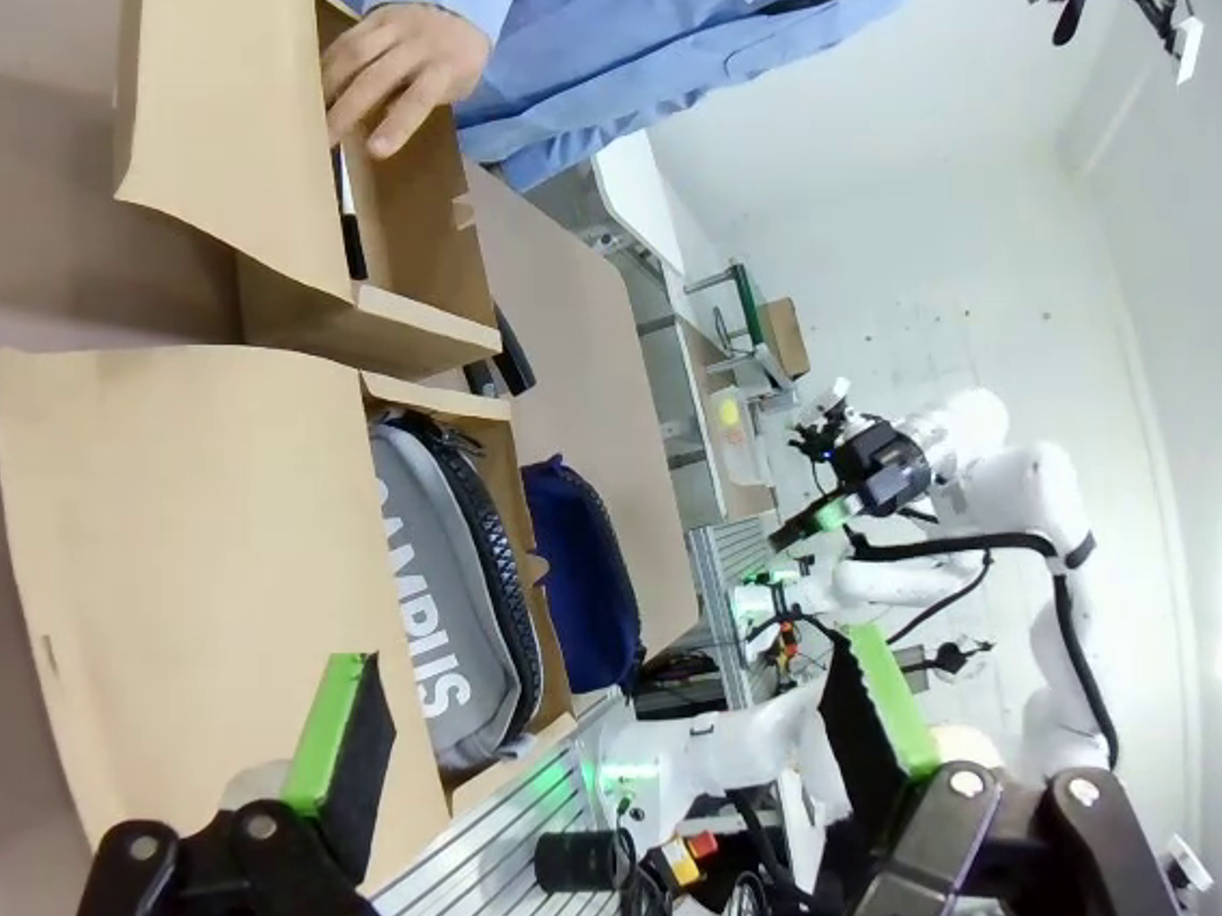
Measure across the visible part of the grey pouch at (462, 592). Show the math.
True size ≈ 20.3 cm
Edges: (426, 419), (496, 755)
Size in the image = √((496 − 426)² + (755 − 419)²) = 343 px
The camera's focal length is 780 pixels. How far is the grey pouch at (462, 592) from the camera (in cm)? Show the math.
Distance from the camera = focal length × true size / size in the image = 780 × 20.3 / 343 = 46.2 cm
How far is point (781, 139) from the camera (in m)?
2.760
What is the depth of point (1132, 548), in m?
2.679
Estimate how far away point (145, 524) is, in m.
0.265
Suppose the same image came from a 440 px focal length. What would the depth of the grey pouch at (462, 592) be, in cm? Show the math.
Distance from the camera = focal length × true size / size in the image = 440 × 20.3 / 343 = 26.0 cm
